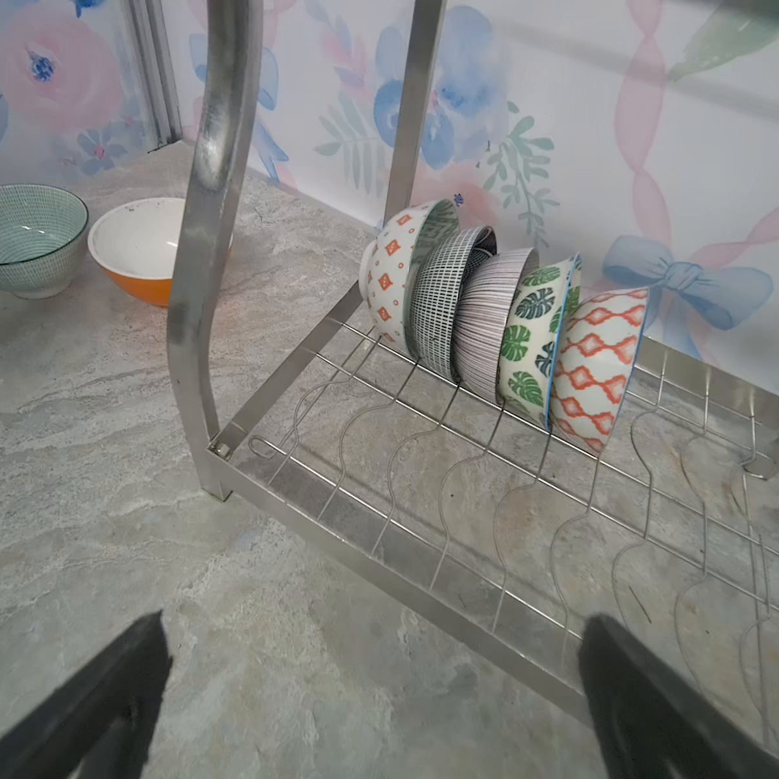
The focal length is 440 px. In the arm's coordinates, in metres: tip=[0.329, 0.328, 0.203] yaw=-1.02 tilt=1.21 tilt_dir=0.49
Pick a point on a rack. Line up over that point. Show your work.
Rack: pixel (203, 283)
Going straight down, the gripper lands at: (321, 742)
Error right in the picture ≈ -0.072 m
Error up in the picture ≈ 0.139 m
Picture right, in the arm's axes = (cos(yaw), sin(yaw)) = (cos(-1.02), sin(-1.02)) = (0.523, -0.852)
Picture up, in the arm's axes = (-sin(yaw), cos(yaw)) = (0.852, 0.523)
Move = error right × picture right + error up × picture up = -0.072 × (0.523, -0.852) + 0.139 × (0.852, 0.523) = (0.081, 0.134) m
New position = tip + move = (0.329, 0.328) + (0.081, 0.134) = (0.410, 0.462) m
Length of the move = √(0.081² + 0.134²) = 0.157 m
Lined up already (within 0.02 m)? 0.157 ≥ 0.02, so no
